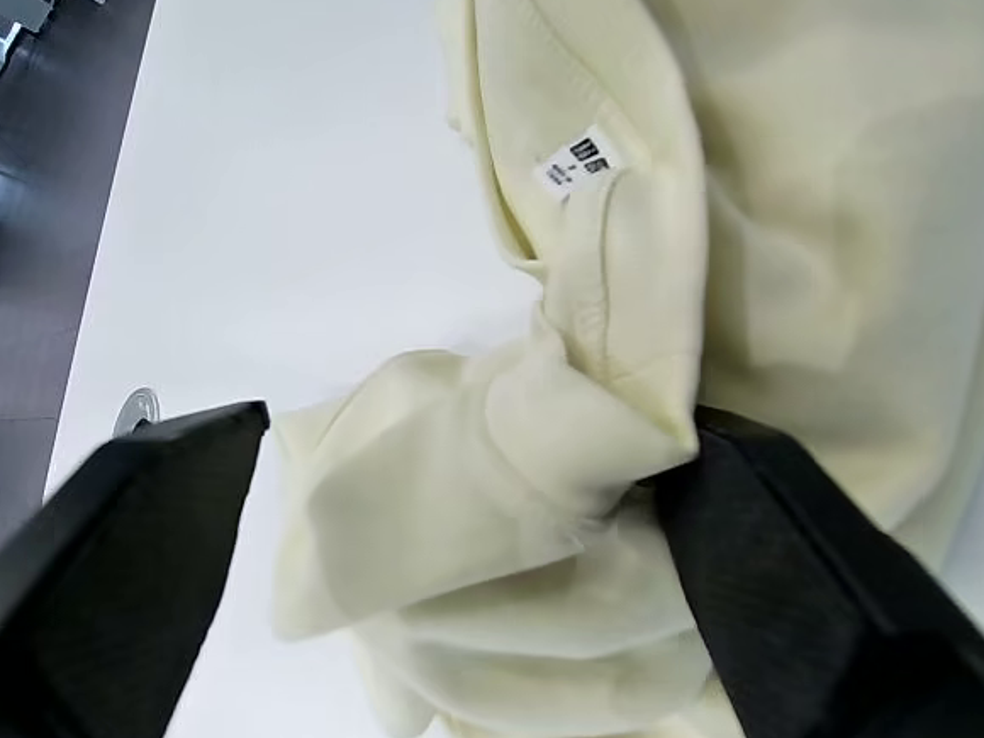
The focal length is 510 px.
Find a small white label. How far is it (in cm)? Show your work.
Position in the image: (584, 156)
Edges: (547, 187), (609, 143)
Apparent span = sqrt((609 - 547)**2 + (187 - 143)**2) = 76 px
Real span ~ 1.5 cm
Distance from the camera = focal length * real span / apparent span = 510 * 1.5 / 76 = 10.1 cm
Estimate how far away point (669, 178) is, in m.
0.09
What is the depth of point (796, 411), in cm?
9.2
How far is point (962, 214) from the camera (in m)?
0.09
